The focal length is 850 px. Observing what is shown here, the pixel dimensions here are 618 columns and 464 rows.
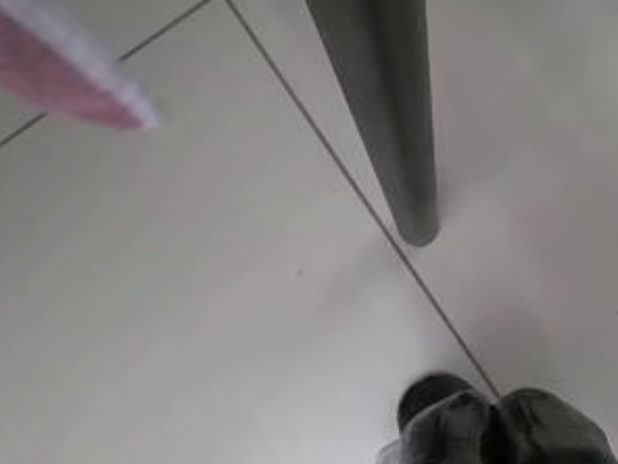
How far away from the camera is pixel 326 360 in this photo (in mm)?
633

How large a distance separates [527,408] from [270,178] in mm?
581

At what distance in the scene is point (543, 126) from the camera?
25.23 inches

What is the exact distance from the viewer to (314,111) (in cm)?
66.3

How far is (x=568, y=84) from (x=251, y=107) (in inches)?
9.56

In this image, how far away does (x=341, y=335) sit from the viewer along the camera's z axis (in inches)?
24.99

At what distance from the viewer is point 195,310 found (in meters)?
0.654

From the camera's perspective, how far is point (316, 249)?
0.647m

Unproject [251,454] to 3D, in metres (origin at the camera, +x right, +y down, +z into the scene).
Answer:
(-0.043, 0.167, 0.633)

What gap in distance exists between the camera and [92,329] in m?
0.665

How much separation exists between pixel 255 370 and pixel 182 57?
246 mm

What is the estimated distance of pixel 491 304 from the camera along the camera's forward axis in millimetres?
626

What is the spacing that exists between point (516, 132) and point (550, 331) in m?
0.154

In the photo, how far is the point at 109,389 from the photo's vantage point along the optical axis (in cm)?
65.5

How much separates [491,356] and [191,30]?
33.9 cm

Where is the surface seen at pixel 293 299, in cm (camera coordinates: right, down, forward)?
(-1.1, 5.2, 64.4)

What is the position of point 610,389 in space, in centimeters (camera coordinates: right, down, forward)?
(22.7, 11.8, 60.7)

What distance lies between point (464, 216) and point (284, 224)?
13.6 centimetres
